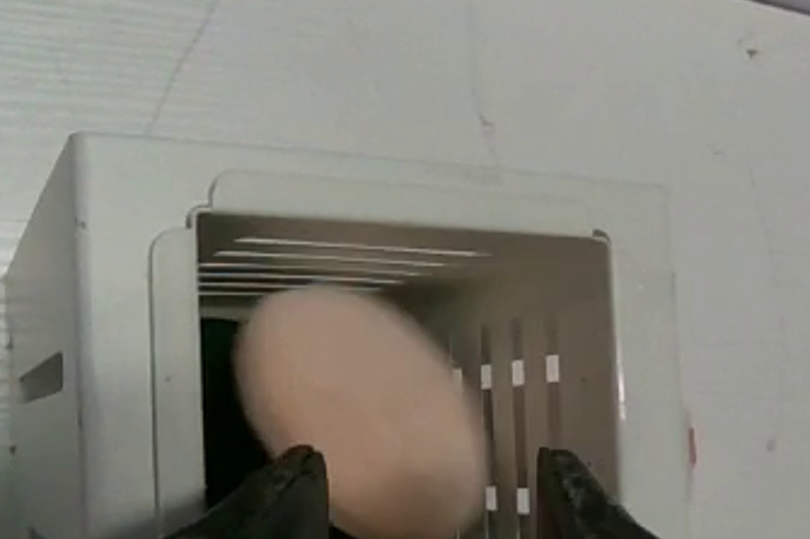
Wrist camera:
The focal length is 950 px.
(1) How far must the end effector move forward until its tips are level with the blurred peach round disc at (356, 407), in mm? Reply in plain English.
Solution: I'd say 32 millimeters.
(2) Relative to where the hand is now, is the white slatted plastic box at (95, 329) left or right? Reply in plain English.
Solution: For the white slatted plastic box at (95, 329), it's left.
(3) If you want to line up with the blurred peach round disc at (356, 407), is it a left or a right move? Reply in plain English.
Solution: The answer is left.
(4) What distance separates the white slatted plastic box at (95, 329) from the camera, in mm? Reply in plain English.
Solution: About 130 millimeters from the camera.
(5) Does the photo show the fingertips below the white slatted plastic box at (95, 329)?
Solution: Yes.
